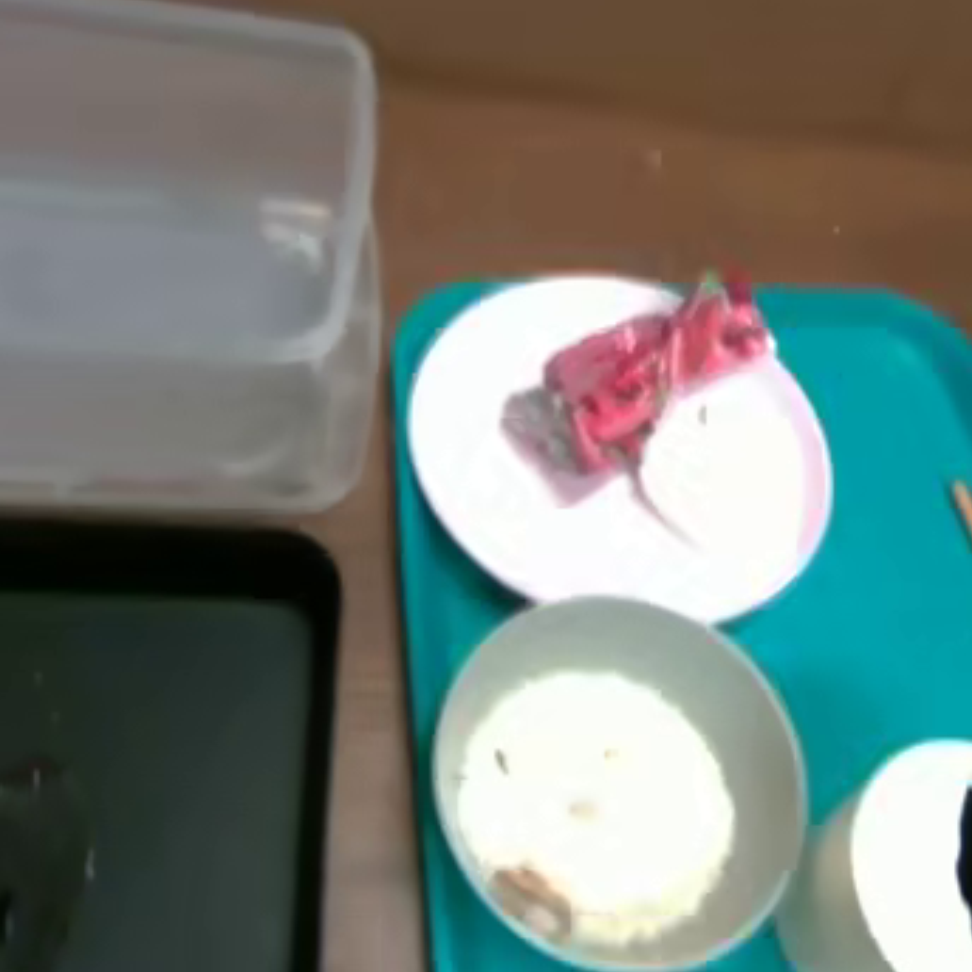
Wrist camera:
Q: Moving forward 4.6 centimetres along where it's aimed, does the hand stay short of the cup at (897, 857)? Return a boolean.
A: True
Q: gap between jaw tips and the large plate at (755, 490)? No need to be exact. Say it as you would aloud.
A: Thirty-three centimetres
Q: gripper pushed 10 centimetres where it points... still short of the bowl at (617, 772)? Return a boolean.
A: True
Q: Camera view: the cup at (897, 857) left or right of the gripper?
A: Right
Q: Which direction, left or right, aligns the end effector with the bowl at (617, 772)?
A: Right
